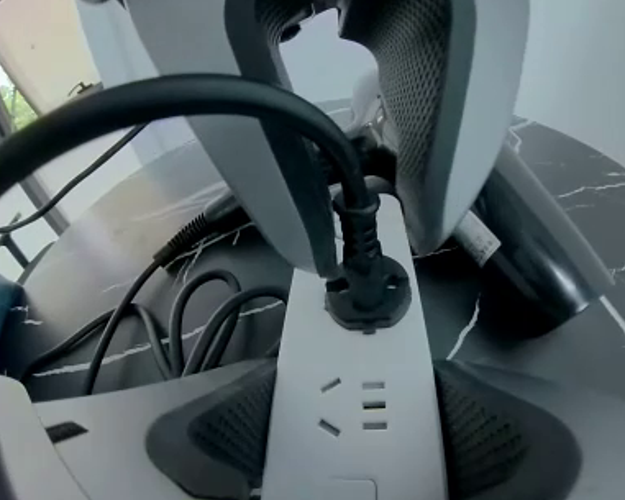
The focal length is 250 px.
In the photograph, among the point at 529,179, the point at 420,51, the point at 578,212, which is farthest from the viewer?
the point at 578,212

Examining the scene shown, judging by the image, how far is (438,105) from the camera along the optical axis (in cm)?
5.9

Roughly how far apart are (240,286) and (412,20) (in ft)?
0.522

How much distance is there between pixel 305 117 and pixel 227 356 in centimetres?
12.3

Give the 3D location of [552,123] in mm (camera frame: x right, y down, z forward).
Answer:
(382, -207, 255)

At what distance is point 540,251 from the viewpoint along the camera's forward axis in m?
0.076

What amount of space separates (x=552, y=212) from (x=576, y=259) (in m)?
0.025

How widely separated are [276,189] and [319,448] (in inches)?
2.92

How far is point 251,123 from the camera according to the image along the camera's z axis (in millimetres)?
66

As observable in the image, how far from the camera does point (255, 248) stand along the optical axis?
0.595 feet

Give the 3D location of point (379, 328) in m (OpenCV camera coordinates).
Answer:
(0.020, 0.025, 0.074)

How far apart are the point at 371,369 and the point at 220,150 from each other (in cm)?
7.9

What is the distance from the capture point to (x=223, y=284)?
163 mm

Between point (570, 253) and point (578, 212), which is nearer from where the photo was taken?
point (570, 253)

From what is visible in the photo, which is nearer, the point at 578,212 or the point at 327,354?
the point at 327,354

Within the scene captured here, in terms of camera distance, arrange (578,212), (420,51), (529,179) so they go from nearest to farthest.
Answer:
(420,51) < (529,179) < (578,212)

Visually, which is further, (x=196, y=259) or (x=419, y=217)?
(x=196, y=259)

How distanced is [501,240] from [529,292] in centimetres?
2.6

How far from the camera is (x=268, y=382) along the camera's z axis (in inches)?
2.66

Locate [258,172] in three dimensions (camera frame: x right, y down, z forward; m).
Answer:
(-0.017, -0.023, 0.073)

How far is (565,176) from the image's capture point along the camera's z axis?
16.0 centimetres

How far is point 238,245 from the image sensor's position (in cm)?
18.8

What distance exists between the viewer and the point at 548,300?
0.070 metres
